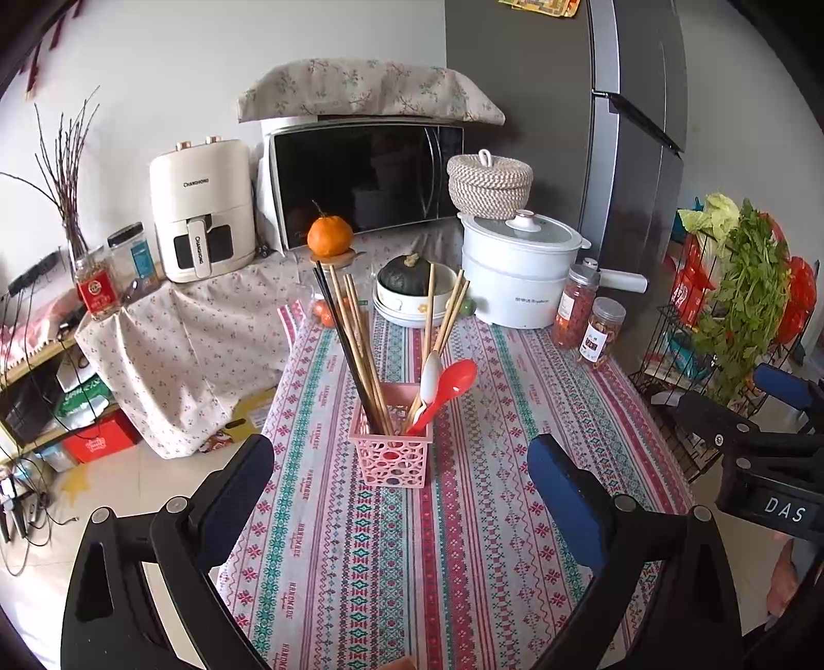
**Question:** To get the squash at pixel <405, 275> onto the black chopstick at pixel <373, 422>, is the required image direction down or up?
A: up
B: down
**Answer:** B

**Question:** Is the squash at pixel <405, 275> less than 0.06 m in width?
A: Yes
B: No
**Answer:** B

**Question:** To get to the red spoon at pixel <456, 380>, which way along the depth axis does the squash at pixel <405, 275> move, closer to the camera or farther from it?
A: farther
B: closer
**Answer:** B

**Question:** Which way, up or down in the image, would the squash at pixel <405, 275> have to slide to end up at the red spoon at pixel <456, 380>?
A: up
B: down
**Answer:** B

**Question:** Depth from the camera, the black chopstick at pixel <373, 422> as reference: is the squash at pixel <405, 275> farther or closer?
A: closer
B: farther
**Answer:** B

